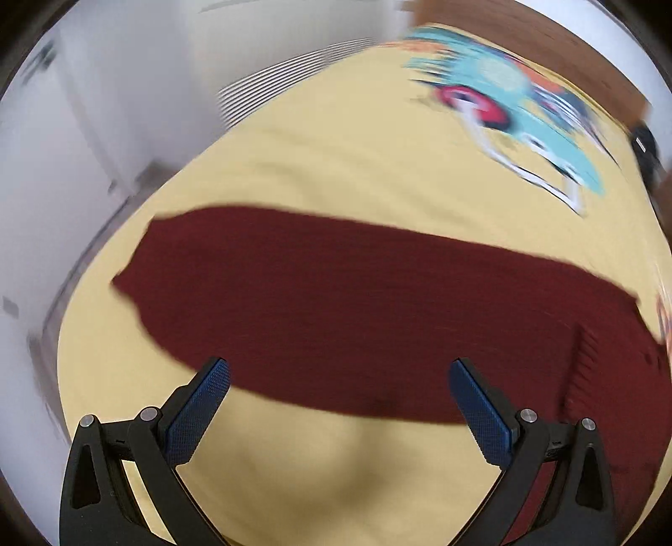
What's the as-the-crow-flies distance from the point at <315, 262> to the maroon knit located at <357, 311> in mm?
55 mm
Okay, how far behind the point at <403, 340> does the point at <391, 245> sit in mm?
39 mm
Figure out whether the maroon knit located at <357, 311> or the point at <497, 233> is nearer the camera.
The maroon knit located at <357, 311>
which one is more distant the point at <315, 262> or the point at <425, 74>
The point at <425, 74>
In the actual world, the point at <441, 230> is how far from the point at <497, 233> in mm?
69 mm
